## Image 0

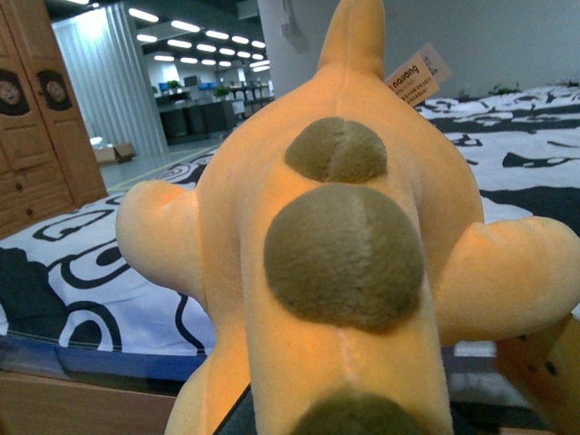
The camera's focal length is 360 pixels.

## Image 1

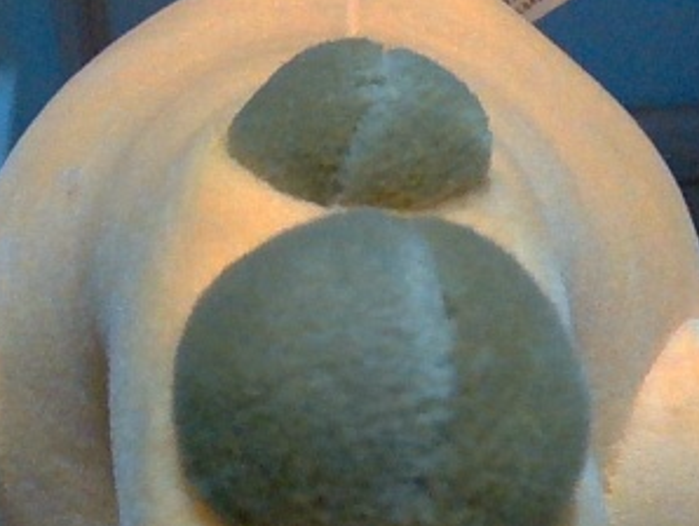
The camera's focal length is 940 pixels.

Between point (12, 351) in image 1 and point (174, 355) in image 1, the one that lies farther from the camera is point (12, 351) in image 1.
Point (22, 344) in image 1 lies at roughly 10.9 centimetres from the camera.
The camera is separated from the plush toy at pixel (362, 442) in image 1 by 5.5 centimetres.
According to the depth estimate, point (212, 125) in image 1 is 7.8 centimetres from the camera.
